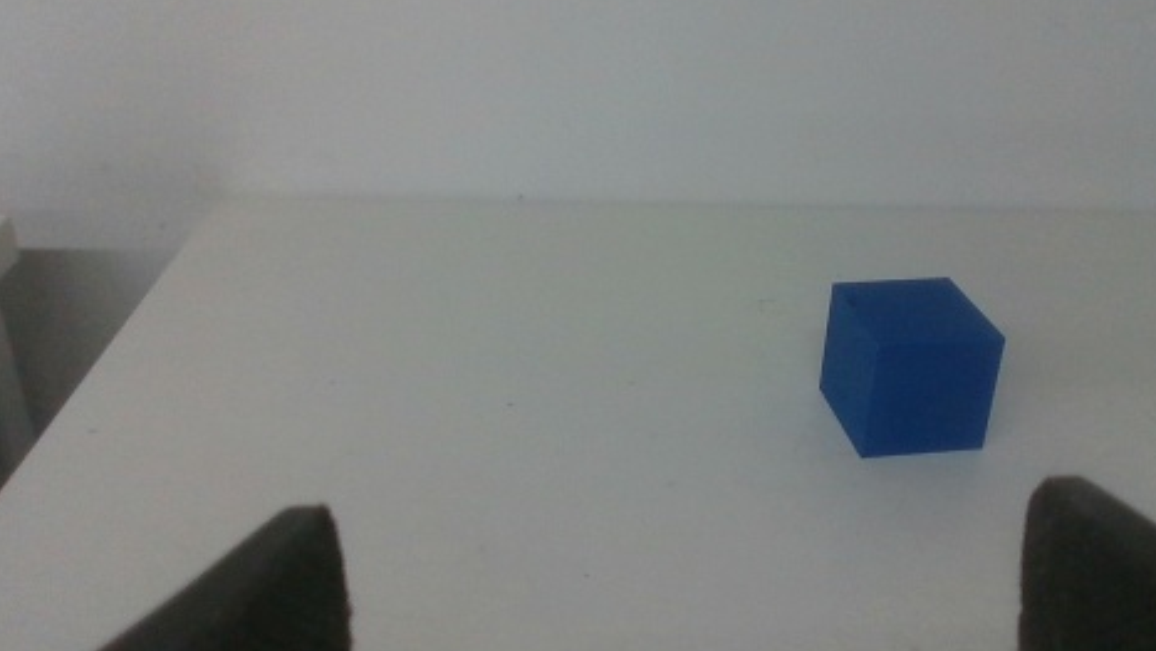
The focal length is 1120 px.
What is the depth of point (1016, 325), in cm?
55.2
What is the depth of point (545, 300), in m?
0.561
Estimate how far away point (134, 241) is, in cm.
67.6
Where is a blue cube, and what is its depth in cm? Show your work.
Location: (912, 365)
Edge pixels: (908, 281), (916, 454)
Apparent size = √((916 − 908)² + (454 − 281)²) = 173 px
Real size ≈ 7.0 cm
Depth = focal length × real size ÷ apparent size = 1120 × 7.0 ÷ 173 = 45.3 cm
